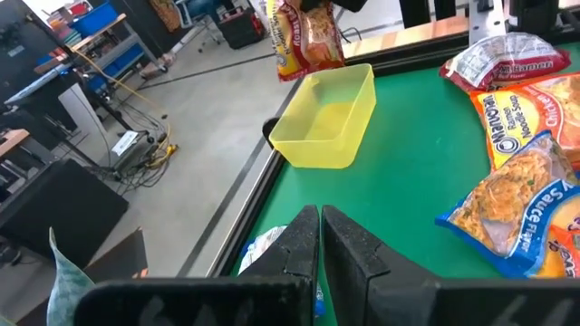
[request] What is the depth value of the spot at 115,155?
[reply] 2951 mm.
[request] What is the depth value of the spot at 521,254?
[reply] 242 mm.
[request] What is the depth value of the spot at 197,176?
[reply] 2275 mm.
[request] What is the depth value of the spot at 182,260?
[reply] 1717 mm.
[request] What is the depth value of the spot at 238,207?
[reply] 1825 mm.
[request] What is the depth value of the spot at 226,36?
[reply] 3828 mm.
